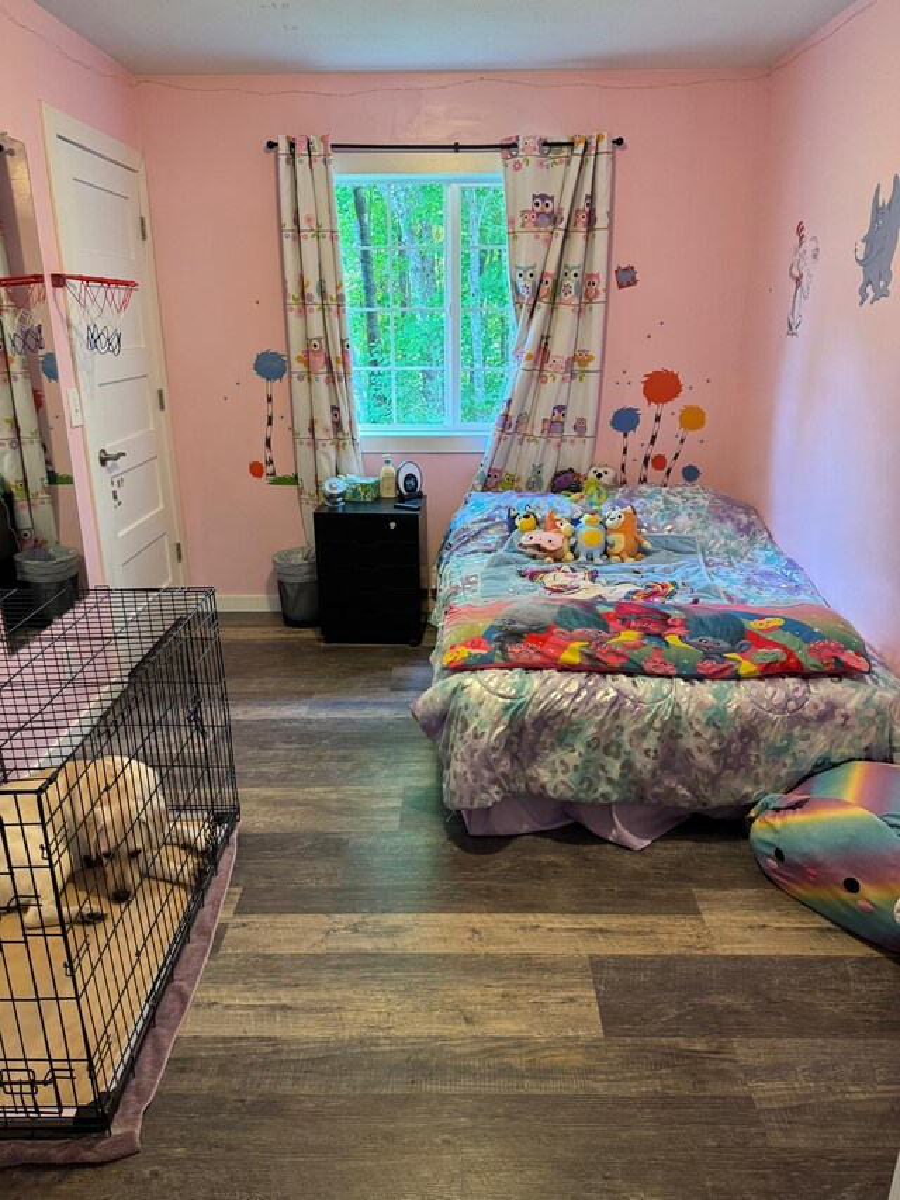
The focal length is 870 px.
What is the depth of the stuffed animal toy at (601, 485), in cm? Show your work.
Endpoints: (599, 464), (599, 507)
Physical size ≈ 21.4 cm
Size in pixels = 507 − 464 = 43 px
Distance from the camera = focal length × physical size / size in pixels = 870 × 21.4 / 43 = 433.0 cm
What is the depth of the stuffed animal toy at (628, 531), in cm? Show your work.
Endpoints: (627, 506), (627, 562)
Physical size ≈ 24.0 cm
Size in pixels = 562 − 506 = 56 px
Distance from the camera = focal length × physical size / size in pixels = 870 × 24.0 / 56 = 372.9 cm
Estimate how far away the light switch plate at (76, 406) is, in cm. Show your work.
Endpoints: (72, 388), (77, 428)
Physical size ≈ 15.6 cm
Size in pixels = √((77 − 72)² + (428 − 388)²) = 40 px
Distance from the camera = focal length × physical size / size in pixels = 870 × 15.6 / 40 = 339.3 cm
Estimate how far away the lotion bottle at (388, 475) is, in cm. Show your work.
Endpoints: (386, 456), (388, 499)
Physical size ≈ 21.2 cm
Size in pixels = √((388 − 386)² + (499 − 456)²) = 43 px
Distance from the camera = focal length × physical size / size in pixels = 870 × 21.2 / 43 = 428.9 cm
